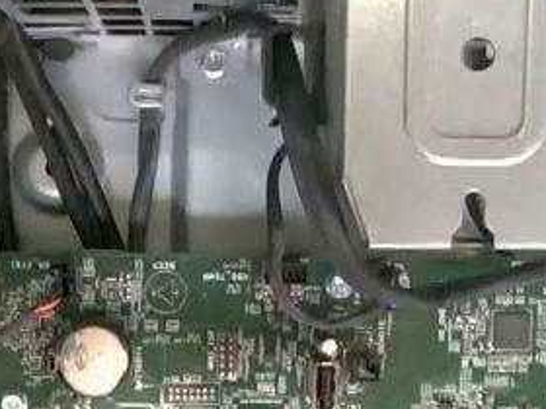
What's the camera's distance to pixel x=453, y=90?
about 14.6 cm
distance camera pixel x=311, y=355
about 22.2 cm
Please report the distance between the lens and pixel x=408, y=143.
about 14.5 cm
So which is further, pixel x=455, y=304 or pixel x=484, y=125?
pixel x=455, y=304
